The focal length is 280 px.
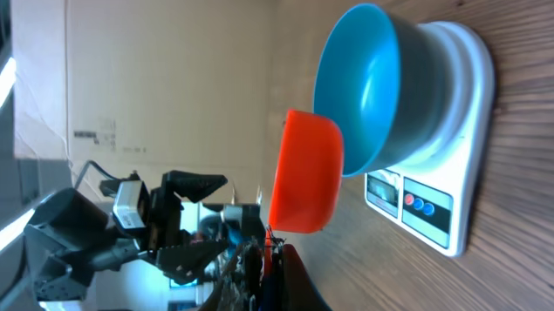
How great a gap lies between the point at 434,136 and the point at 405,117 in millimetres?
54

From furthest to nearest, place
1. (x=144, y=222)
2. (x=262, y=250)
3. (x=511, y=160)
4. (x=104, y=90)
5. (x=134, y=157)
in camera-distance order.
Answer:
(x=134, y=157) → (x=104, y=90) → (x=144, y=222) → (x=511, y=160) → (x=262, y=250)

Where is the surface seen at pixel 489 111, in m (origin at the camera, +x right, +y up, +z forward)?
(0.177, 0.036, 0.235)

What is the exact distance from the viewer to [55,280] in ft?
1.19

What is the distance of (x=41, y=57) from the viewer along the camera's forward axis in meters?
0.84

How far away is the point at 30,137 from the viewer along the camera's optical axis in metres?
0.87

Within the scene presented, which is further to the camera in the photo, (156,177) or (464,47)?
(156,177)

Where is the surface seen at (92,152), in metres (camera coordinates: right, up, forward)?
(-0.620, 0.009, 0.938)

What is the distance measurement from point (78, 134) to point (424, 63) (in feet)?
3.38

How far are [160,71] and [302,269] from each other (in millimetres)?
990

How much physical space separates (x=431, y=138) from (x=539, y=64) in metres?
0.09

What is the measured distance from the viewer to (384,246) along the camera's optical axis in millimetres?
379

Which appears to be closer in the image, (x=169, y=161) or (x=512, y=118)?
(x=512, y=118)

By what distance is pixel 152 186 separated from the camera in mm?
1026

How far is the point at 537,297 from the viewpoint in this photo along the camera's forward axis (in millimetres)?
207

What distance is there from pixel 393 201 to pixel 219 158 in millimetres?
815

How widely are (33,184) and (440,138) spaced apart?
3.34 metres

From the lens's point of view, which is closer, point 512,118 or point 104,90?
point 512,118

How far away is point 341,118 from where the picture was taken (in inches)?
14.23

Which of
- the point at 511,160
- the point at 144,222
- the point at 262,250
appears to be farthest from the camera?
the point at 144,222

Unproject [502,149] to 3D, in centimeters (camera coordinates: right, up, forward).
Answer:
(18.7, 0.5, 23.3)

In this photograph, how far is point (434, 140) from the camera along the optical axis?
0.831 ft

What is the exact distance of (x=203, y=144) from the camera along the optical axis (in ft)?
3.40
